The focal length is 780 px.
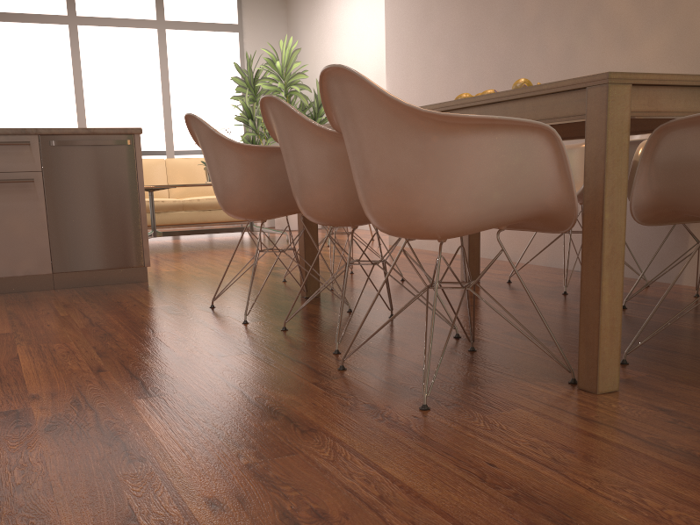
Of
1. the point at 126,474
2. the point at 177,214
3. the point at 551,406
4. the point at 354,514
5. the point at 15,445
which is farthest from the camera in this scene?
the point at 177,214

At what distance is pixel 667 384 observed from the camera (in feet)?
6.91

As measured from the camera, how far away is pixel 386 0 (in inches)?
252

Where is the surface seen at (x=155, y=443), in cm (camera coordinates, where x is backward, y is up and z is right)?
(-172, -41, -44)

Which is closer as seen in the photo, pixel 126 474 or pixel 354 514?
pixel 354 514

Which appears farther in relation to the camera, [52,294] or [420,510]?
[52,294]

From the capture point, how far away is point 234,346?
9.01 feet

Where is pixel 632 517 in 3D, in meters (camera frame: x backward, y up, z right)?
(-1.29, -0.43, 0.48)

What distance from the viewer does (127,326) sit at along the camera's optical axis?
10.5 ft

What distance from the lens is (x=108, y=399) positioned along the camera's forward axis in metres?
2.09

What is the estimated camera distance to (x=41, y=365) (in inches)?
99.4

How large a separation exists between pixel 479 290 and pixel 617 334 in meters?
1.89

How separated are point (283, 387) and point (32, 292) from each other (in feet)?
8.72

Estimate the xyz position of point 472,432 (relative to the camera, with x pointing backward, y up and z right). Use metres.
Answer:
(-1.75, -0.39, 0.28)

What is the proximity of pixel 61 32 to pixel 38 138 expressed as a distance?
17.6ft

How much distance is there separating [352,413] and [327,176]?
96 cm

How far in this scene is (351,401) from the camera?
2022mm

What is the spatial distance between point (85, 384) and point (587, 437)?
4.70ft

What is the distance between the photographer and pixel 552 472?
1500mm

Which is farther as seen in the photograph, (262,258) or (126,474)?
(262,258)

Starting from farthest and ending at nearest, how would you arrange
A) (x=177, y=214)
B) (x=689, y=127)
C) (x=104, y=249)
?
(x=177, y=214) > (x=104, y=249) > (x=689, y=127)

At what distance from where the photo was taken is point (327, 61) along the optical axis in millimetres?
9211

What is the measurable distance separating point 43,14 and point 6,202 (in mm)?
5539
